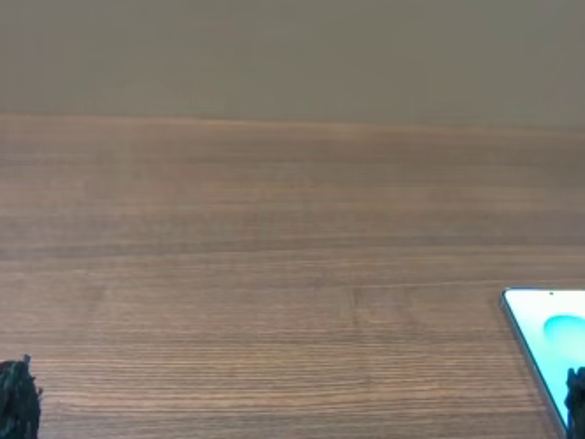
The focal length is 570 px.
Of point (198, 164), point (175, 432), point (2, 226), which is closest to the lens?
point (175, 432)

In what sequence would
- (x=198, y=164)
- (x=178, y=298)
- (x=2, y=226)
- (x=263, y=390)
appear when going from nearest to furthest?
(x=263, y=390)
(x=178, y=298)
(x=2, y=226)
(x=198, y=164)

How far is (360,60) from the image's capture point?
598 mm

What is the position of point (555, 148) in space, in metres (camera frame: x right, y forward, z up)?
(0.282, 0.597, 0.075)

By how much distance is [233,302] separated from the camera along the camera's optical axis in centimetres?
37.6

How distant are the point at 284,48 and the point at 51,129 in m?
0.252

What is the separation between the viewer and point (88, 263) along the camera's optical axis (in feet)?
1.329

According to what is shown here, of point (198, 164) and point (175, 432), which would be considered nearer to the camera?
point (175, 432)

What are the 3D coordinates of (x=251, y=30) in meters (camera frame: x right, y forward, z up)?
(-0.042, 0.578, 0.193)

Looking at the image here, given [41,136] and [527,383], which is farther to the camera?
[41,136]

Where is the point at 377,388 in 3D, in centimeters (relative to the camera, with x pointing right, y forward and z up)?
(4.8, 32.1, -9.4)

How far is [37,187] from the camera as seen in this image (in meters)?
0.488

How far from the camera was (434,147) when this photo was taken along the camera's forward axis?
588mm

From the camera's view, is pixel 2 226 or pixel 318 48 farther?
pixel 318 48

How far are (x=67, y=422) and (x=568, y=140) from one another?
0.564m

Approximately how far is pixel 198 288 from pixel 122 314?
5.1 cm

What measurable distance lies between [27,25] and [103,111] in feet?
0.362

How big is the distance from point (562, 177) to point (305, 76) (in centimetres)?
28.1

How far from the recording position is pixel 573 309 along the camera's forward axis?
0.369m

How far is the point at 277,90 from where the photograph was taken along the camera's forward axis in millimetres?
615

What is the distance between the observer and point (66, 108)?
2.030ft

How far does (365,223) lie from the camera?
0.462 meters

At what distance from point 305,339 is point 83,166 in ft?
0.951
